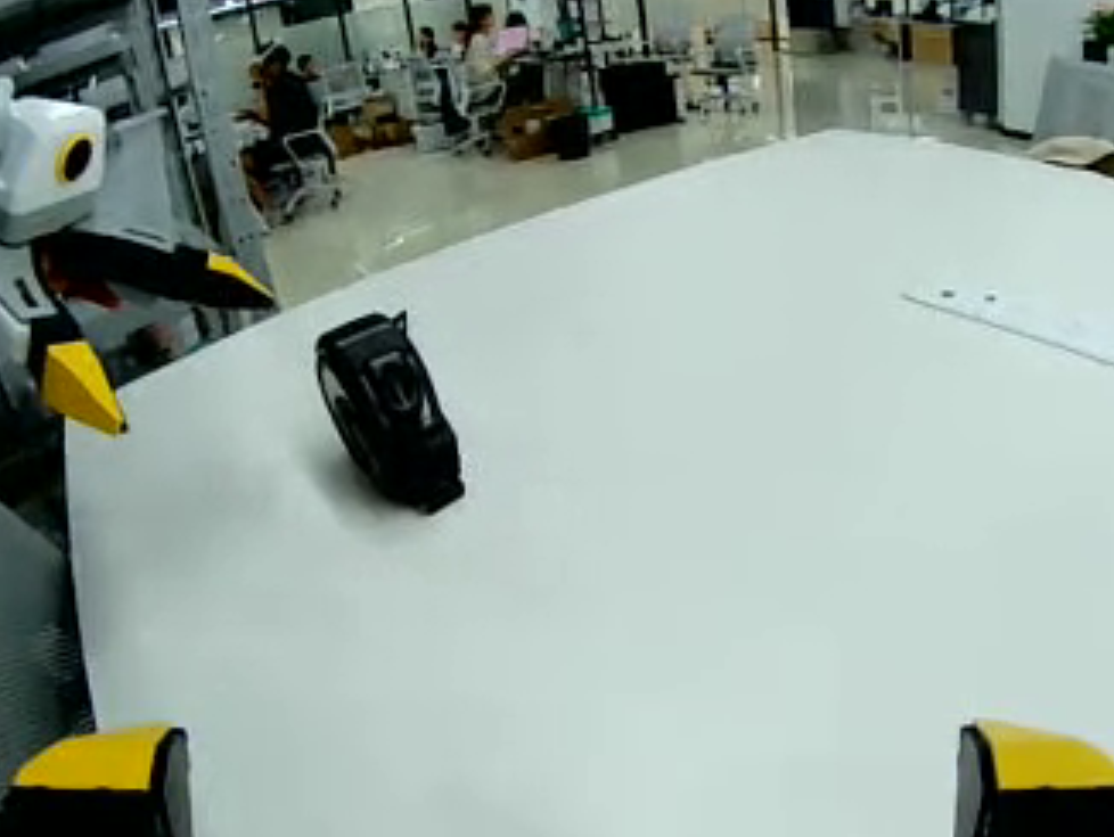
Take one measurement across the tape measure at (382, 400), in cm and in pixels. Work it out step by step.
True size ≈ 10.5 cm
Edge pixels: (348, 321), (429, 510)
Size in pixels = √((429 − 348)² + (510 − 321)²) = 206 px
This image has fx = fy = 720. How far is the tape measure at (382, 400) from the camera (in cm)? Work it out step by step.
Depth = focal length × true size ÷ size in pixels = 720 × 10.5 ÷ 206 = 36.7 cm
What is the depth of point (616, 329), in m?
0.520
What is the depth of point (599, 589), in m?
0.299
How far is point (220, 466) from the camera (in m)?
0.425
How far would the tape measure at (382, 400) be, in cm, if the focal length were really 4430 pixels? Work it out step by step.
Depth = focal length × true size ÷ size in pixels = 4430 × 10.5 ÷ 206 = 225.8 cm
